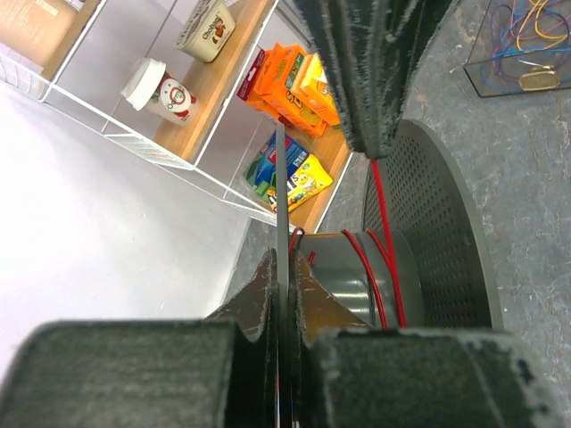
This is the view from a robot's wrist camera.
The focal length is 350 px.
Q: depth check: the spot at pixel (x=310, y=144) beyond the spot at pixel (x=368, y=304)?
A: Yes.
Q: Let me check the distance from the spot at pixel (x=457, y=377) to the spot at pixel (x=473, y=98).
A: 54.5 centimetres.
Q: Is the spot at pixel (x=473, y=98) less than 30 centimetres away from where the picture was taken?
A: No.
Q: Which is the closer of the two, the spot at pixel (x=78, y=195) or the spot at pixel (x=390, y=20)?
A: The spot at pixel (x=390, y=20).
Q: Estimate the camera's range to the spot at pixel (x=457, y=377).
A: 3.1 centimetres.
Q: What's the distance to the spot at pixel (x=465, y=348) from the camera position?
A: 3.2 centimetres.
